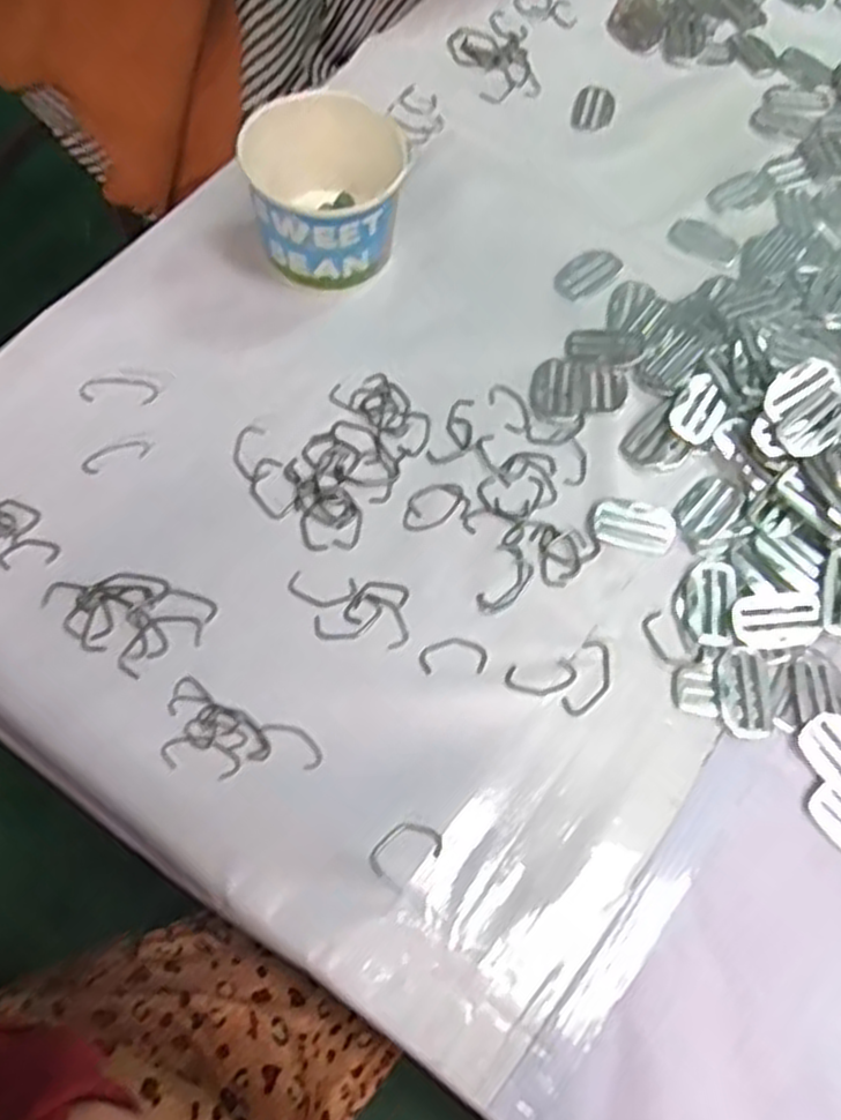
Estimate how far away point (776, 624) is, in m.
0.449
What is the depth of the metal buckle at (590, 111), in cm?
61.5
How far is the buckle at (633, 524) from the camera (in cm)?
47.8
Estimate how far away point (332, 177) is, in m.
0.481
